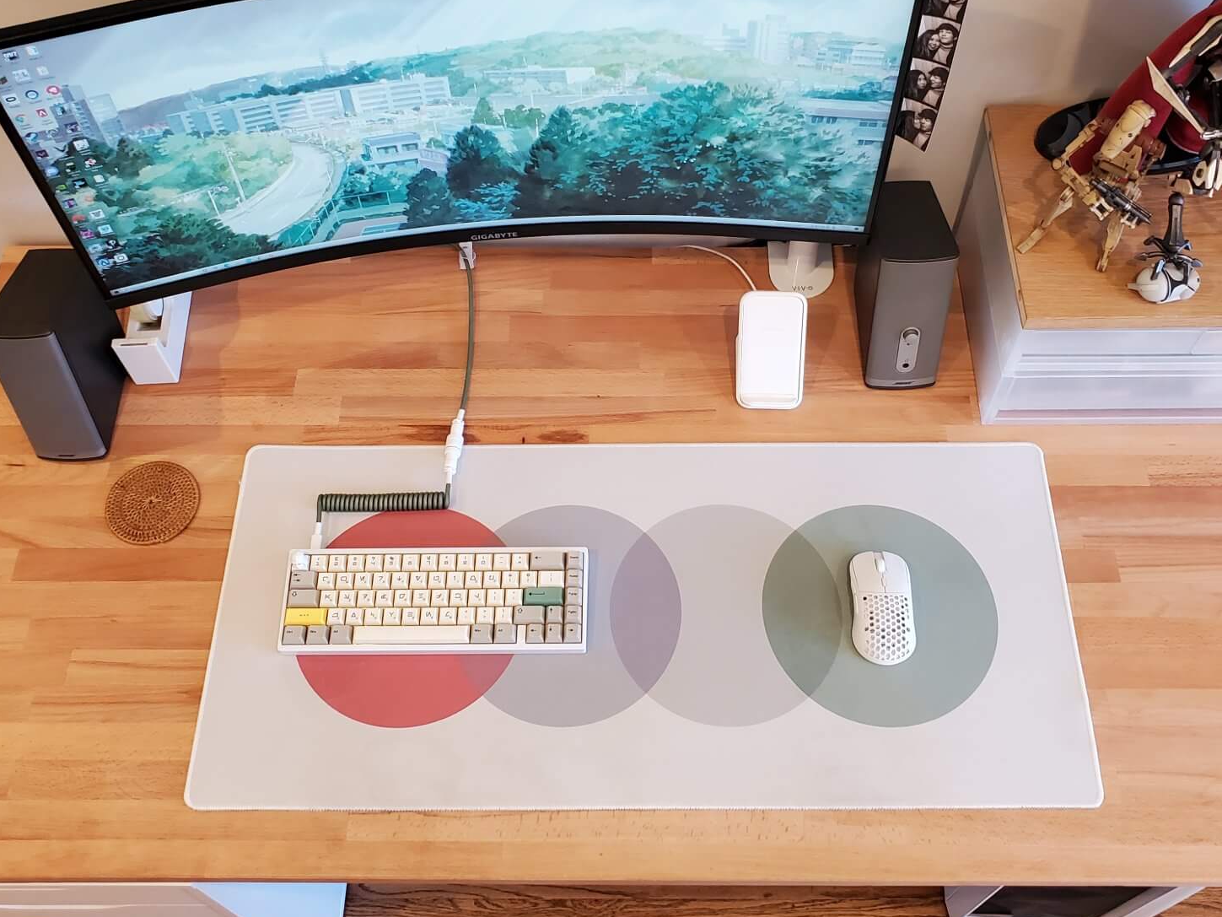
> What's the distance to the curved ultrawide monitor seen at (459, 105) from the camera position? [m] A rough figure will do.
1.46
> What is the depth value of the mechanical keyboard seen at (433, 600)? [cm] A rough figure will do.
151
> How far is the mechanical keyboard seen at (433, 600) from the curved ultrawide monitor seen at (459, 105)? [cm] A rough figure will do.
45
